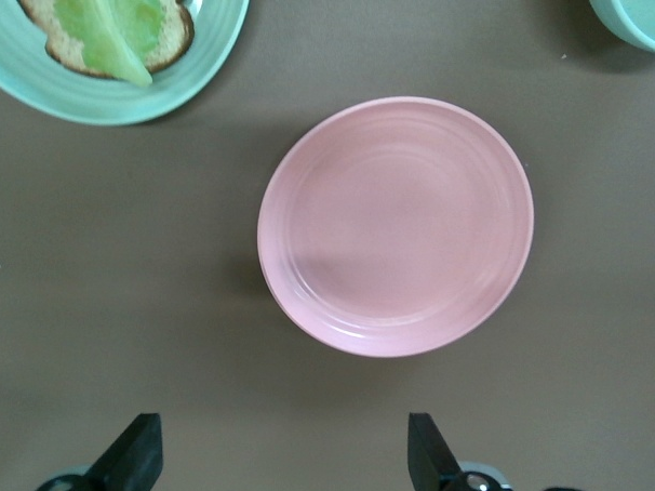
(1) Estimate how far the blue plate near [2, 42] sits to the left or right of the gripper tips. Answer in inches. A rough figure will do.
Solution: left: 7 inches
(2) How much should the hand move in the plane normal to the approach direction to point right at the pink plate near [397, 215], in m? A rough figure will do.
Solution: right: 0.07 metres and up: 0.09 metres
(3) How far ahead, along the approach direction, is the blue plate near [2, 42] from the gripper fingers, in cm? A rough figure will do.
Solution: 12 centimetres
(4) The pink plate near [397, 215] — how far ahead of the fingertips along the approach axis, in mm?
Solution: 161 millimetres
